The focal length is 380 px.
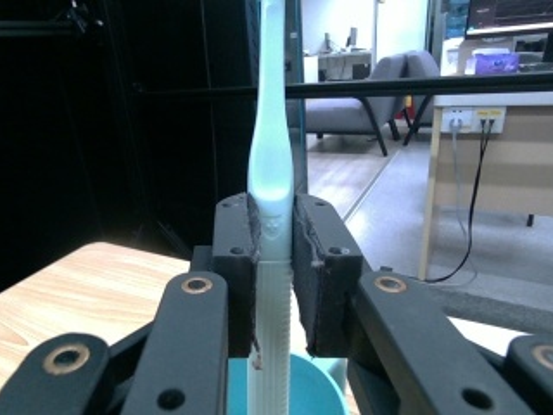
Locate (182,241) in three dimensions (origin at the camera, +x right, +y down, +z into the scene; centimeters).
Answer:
(-37.0, 13.1, 144.0)

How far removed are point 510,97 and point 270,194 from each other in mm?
1295

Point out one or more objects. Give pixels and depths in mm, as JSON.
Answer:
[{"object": "toothbrush", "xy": [270, 156], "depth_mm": 93}]

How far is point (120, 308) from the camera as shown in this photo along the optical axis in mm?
406

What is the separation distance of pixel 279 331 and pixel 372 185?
2575 millimetres

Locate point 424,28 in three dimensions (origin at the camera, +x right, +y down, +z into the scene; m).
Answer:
(1.397, -1.709, 3.709)

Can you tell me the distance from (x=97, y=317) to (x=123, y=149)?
879 mm

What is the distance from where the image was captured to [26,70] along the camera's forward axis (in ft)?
3.116

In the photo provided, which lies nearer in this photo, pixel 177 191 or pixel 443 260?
pixel 177 191

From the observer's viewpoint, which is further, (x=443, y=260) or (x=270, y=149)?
(x=443, y=260)

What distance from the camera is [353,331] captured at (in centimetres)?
7.7

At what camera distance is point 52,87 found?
1.036 metres

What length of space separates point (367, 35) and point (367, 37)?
0.68 inches

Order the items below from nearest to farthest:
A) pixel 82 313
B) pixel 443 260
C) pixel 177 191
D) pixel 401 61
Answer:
pixel 82 313 → pixel 177 191 → pixel 443 260 → pixel 401 61

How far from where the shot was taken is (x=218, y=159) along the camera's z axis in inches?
52.45

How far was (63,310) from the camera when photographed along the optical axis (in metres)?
0.408

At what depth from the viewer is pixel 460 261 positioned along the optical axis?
1.678m

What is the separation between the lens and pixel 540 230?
188.6 cm
